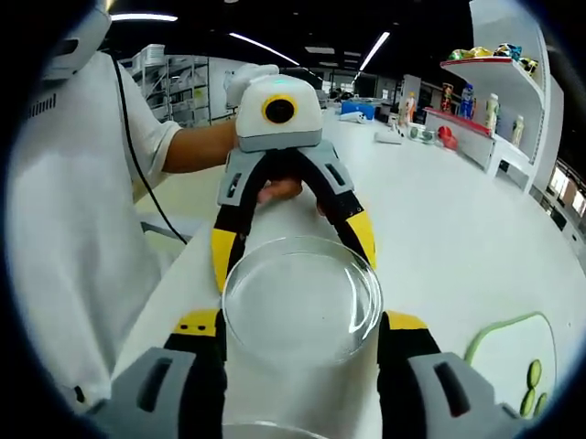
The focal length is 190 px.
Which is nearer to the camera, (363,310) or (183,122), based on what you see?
(363,310)

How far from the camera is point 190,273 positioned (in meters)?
0.141

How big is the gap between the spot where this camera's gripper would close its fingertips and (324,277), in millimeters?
24

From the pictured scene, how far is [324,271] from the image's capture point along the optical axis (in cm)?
15.4

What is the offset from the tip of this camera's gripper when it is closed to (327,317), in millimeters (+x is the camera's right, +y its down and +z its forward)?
(4, 12, -6)

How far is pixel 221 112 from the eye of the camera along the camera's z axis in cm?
497.9

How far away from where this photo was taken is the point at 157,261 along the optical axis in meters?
0.271

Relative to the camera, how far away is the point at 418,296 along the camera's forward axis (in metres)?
0.131

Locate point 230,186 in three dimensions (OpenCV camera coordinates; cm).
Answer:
(-6.4, -2.9, 15.6)

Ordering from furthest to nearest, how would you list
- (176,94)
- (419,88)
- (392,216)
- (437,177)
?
(419,88) → (176,94) → (437,177) → (392,216)

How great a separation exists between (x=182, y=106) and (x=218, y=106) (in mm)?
1706

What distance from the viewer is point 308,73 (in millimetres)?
5257

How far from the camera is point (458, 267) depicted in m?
0.153

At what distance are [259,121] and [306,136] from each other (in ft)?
0.146

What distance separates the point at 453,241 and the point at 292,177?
209 millimetres

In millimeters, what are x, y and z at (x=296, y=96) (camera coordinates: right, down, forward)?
(-7, -98, 130)

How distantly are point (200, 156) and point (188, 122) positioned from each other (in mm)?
4811

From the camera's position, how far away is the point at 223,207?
14.6cm

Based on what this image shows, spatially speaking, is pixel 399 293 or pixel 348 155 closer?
pixel 399 293

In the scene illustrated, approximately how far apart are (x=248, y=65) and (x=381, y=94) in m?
6.900

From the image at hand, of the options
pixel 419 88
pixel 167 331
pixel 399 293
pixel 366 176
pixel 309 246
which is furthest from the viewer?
pixel 419 88

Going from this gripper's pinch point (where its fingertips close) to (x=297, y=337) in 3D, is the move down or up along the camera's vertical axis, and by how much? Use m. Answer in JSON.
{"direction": "down", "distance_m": 0.021}

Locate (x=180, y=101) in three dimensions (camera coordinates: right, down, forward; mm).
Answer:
(-2912, -2802, 3178)

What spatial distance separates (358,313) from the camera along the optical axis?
0.405 ft

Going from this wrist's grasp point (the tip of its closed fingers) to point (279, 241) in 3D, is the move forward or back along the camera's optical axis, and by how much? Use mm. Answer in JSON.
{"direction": "forward", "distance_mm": 34}

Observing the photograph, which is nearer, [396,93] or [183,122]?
[183,122]

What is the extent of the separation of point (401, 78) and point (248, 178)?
23.448 feet
